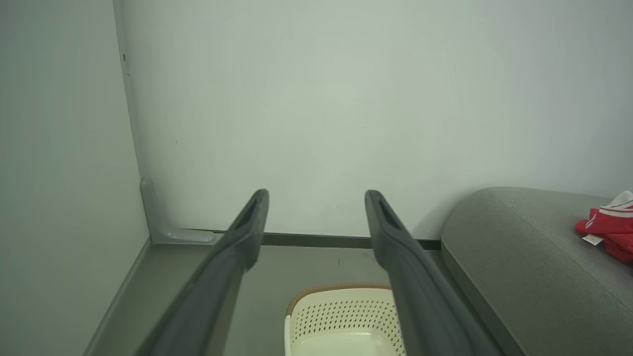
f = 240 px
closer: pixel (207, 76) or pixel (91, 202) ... Pixel (91, 202)
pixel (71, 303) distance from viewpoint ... 362mm
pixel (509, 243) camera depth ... 581mm
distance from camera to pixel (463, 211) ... 731mm
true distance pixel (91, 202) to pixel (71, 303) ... 166mm
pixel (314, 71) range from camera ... 528mm
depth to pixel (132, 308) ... 529mm
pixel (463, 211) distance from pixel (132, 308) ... 923mm
